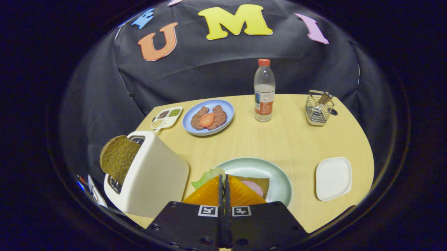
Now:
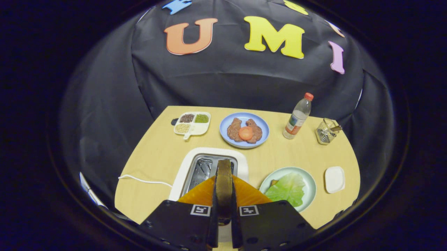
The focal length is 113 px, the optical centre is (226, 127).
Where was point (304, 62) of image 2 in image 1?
[275, 37]
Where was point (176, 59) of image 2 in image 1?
[153, 65]
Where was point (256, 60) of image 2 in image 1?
[222, 47]
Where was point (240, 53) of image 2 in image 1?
[205, 45]
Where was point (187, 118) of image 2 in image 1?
[164, 114]
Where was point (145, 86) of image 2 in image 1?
[136, 93]
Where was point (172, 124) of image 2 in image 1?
[152, 121]
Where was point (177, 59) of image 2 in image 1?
[154, 64]
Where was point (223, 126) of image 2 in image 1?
[188, 115]
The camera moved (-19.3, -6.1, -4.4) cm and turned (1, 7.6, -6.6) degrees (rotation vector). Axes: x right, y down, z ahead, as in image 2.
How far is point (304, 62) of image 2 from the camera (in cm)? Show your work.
Same point in image 1: (275, 37)
Lens distortion: too large to triangulate
Depth: about 42.5 cm
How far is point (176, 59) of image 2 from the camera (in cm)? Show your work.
Same point in image 1: (153, 65)
Lens distortion: too large to triangulate
Depth: about 49.5 cm
